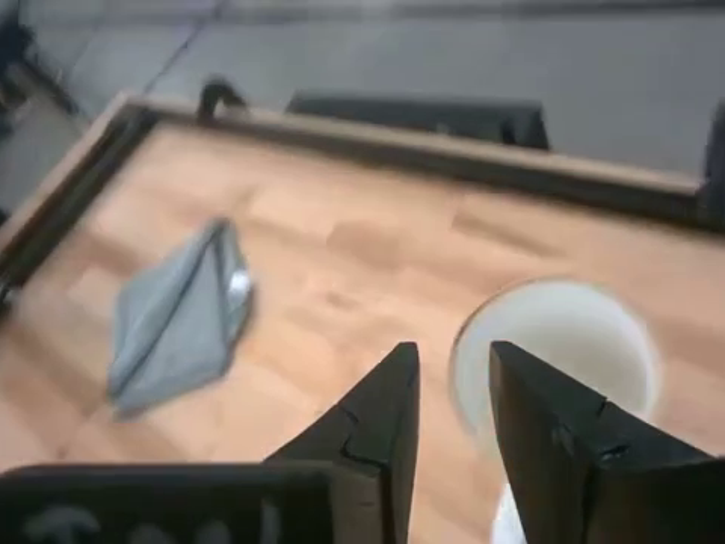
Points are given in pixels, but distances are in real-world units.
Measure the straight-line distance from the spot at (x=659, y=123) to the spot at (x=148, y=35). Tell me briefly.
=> Around 327 centimetres.
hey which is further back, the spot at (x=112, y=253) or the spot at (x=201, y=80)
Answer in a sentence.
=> The spot at (x=201, y=80), it's more distant.
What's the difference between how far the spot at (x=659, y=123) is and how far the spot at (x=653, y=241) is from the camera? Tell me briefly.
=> Roughly 102 centimetres farther from the camera.
